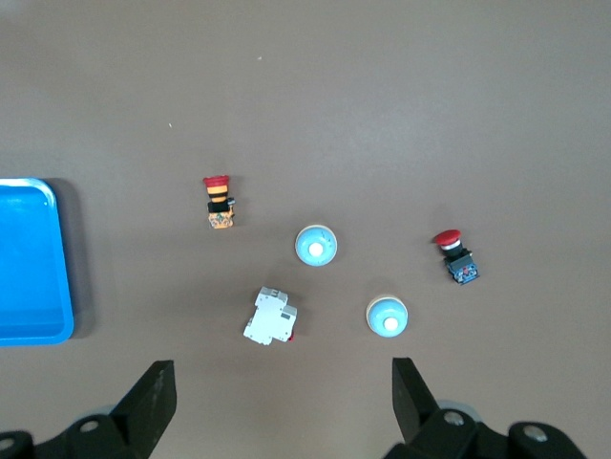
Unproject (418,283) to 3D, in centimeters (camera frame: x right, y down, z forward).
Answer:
(17.5, 8.3, 58.1)

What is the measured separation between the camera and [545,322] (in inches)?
22.90

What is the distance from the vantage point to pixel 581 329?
58.1 centimetres

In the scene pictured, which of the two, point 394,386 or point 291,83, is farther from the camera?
point 291,83

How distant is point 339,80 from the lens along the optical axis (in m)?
0.54

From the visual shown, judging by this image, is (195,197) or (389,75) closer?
(389,75)

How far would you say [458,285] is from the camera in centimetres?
57.9

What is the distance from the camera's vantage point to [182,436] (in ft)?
2.08

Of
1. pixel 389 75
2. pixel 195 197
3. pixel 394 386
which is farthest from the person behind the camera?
pixel 195 197

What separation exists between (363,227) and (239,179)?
20.4 cm

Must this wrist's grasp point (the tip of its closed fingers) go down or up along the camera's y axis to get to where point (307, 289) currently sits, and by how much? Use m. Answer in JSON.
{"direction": "down", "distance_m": 0.033}

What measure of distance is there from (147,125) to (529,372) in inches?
28.31

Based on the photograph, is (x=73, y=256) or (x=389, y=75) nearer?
(x=389, y=75)

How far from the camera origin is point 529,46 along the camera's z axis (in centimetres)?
52.1

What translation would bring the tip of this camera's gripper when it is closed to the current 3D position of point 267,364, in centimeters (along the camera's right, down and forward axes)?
(-5.5, 16.1, 44.6)

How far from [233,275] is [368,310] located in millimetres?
221

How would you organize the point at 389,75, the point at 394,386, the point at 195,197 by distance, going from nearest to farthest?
1. the point at 394,386
2. the point at 389,75
3. the point at 195,197

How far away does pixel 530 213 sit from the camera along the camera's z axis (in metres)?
0.56

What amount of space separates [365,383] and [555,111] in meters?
0.51

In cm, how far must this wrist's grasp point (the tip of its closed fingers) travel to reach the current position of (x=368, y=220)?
42.5

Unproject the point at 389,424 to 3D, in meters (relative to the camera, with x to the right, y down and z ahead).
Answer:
(0.139, 0.325, 0.618)

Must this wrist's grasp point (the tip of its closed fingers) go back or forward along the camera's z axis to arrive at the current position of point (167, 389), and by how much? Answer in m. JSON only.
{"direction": "back", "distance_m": 0.022}

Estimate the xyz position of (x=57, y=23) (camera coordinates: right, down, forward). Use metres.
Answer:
(-0.368, -0.306, 0.540)

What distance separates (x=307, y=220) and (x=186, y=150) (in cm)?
21.3

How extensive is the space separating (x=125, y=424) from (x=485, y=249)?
1.850ft

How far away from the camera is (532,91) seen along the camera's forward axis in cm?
53.0

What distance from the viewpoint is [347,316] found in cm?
59.3
